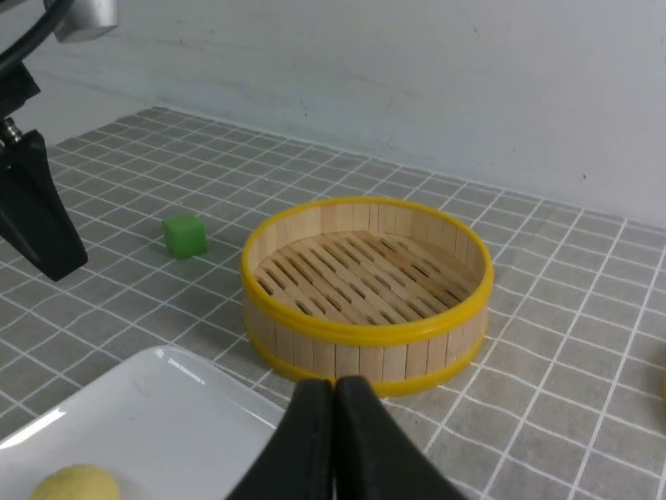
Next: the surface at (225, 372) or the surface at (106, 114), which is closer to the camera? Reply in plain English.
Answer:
Looks like the surface at (225, 372).
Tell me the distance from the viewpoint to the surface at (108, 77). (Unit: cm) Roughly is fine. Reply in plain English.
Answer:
119 cm, roughly.
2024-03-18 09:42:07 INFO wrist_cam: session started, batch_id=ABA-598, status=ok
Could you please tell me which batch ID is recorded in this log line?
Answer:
The batch ID recorded is ABA-598.
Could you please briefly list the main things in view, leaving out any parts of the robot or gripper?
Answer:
Round wooden basket, green cube, white dish, yellowish rounded object, partial yellow object
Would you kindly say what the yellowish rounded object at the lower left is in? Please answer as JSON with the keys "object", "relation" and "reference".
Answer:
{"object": "yellowish rounded object", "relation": "in", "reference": "white dish"}
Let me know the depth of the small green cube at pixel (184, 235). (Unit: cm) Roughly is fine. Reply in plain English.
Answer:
I'd say 66 cm.
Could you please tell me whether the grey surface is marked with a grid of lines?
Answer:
Yes, the grey surface is marked with a grid of light lines.
